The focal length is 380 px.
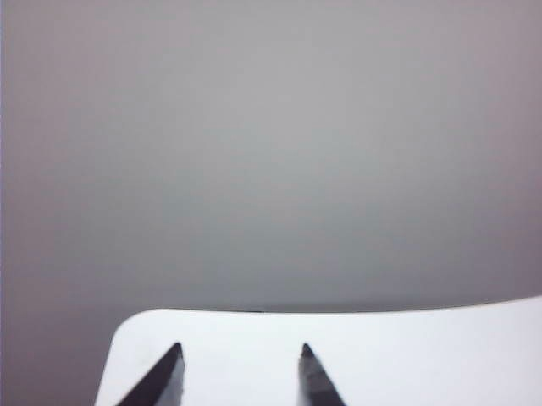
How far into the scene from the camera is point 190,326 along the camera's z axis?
474 millimetres

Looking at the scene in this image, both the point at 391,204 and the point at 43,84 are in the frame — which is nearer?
the point at 43,84

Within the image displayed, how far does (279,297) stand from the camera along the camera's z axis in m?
0.892

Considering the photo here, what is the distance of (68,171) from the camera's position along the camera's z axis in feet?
2.257

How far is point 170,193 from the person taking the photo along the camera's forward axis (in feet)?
2.419

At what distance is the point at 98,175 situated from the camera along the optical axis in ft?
2.297

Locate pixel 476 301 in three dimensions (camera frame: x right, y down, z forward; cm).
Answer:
(51.1, 25.2, 99.7)

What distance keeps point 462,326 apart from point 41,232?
73.9 cm

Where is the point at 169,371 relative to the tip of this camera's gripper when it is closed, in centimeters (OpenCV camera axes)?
(-1.4, -0.2, -1.2)

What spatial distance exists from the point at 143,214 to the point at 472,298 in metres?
0.827

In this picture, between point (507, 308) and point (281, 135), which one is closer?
point (507, 308)

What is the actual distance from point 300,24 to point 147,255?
529 millimetres

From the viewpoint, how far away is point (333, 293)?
2.997 ft

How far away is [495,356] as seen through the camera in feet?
1.564

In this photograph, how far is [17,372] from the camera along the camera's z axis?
2.953 ft

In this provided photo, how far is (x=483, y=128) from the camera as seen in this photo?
0.775 metres

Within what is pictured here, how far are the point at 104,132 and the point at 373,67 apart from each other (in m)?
0.482

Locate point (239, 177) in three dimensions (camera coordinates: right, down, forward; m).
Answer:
(-0.075, -0.052, 0.742)

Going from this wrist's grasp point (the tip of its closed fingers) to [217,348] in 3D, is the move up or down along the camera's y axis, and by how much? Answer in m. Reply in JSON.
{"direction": "down", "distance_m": 0.129}

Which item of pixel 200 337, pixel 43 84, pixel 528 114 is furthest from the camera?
pixel 528 114

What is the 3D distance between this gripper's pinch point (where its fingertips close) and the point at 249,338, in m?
0.391

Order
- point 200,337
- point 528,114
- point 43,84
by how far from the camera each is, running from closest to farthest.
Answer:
1. point 200,337
2. point 43,84
3. point 528,114

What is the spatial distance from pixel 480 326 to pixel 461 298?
499 mm

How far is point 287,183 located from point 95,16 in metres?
0.422

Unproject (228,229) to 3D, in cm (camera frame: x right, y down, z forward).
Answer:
(-10.3, 5.3, 79.3)

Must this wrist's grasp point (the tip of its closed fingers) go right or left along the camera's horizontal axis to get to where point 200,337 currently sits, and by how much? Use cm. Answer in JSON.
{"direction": "left", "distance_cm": 8.3}
